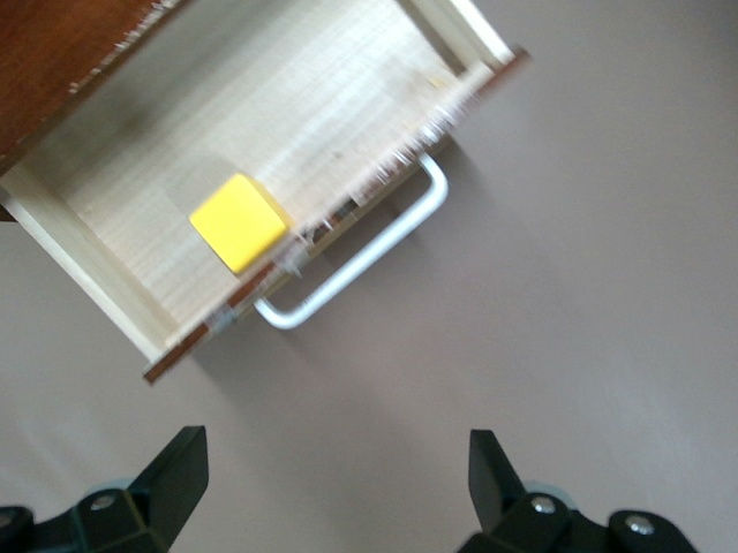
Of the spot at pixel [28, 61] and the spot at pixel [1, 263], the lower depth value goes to the spot at pixel [28, 61].
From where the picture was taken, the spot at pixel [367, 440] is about 484 millimetres away.
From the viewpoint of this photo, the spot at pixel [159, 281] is 361 millimetres away.
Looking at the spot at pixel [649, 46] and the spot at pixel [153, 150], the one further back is the spot at pixel [649, 46].
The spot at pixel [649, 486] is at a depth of 476 millimetres.
